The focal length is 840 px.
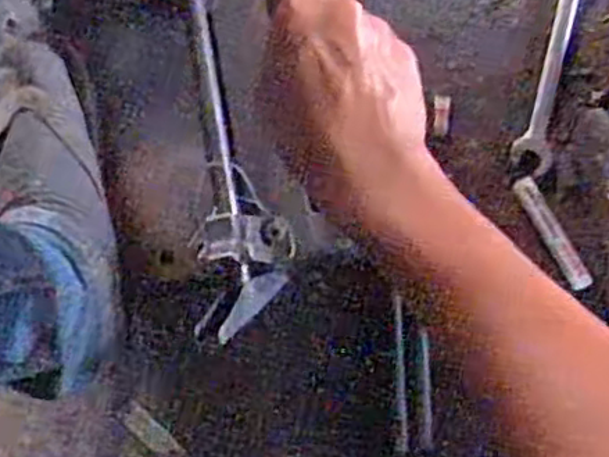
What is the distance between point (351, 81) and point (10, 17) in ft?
1.320

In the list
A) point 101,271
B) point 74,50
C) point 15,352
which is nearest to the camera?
point 15,352

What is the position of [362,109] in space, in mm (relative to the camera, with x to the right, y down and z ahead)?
(27, -56, 389)

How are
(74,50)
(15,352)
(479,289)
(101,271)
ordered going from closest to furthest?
(479,289), (15,352), (101,271), (74,50)

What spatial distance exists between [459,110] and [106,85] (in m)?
0.283

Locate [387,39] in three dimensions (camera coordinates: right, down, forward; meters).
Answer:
(0.041, -0.092, 0.403)

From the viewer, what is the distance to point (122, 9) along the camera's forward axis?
0.631 m

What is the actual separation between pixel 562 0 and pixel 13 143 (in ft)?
1.471

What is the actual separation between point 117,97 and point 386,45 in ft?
0.995

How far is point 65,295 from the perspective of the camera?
0.533 m

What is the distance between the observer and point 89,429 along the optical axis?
710mm

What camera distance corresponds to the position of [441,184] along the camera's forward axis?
38.5cm

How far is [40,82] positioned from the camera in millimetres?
633

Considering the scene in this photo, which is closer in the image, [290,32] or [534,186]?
[290,32]

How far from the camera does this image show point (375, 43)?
1.307 ft

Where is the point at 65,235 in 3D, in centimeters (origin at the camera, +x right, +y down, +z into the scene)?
(-15.4, 0.4, 55.8)

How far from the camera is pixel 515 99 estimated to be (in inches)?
26.76

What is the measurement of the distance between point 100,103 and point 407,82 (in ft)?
1.048

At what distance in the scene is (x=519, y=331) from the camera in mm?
371

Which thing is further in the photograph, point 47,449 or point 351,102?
point 47,449

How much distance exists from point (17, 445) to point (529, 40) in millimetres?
540

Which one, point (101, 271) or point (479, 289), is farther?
point (101, 271)

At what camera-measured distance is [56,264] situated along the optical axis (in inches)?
21.04
